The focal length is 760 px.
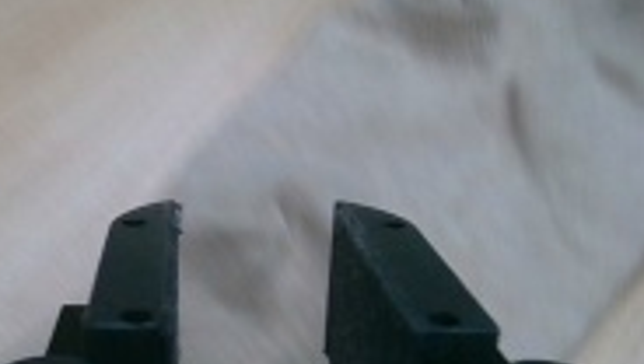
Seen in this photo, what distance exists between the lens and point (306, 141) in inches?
6.67

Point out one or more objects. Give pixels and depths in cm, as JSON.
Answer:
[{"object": "sock", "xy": [470, 155], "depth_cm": 17.2}]

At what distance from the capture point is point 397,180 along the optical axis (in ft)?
0.549

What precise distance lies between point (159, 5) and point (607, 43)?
0.108 meters

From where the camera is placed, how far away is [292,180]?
6.41 inches

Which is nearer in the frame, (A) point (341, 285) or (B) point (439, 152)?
(A) point (341, 285)

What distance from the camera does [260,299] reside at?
0.146 metres

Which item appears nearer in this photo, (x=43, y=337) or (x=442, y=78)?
(x=43, y=337)

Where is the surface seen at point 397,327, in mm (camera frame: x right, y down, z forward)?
(7, 15, 80)

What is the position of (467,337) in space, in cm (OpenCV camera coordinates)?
(1.4, 1.5, 7.6)

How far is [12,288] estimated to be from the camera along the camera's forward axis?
0.136 m

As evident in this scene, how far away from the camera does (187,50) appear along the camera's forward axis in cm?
17.8

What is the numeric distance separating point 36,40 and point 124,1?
0.024m

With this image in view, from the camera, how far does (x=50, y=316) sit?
0.135 metres

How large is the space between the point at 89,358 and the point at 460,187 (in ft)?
0.362

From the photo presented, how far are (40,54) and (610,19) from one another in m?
0.139

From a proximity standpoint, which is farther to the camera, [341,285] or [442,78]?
[442,78]

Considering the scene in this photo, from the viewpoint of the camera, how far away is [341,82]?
7.05 inches
